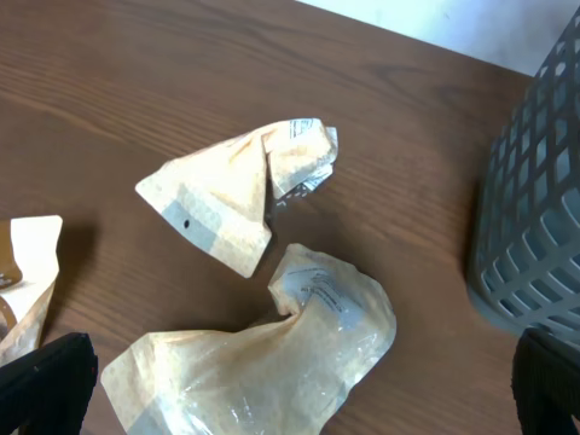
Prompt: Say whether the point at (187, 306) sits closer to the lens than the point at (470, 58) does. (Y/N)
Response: Y.

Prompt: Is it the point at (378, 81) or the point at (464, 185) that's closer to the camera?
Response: The point at (464, 185).

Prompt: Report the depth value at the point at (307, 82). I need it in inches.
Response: 19.5 in.

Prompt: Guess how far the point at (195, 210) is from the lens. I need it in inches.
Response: 13.7 in.

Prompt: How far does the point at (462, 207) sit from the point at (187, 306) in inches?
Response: 11.8 in.

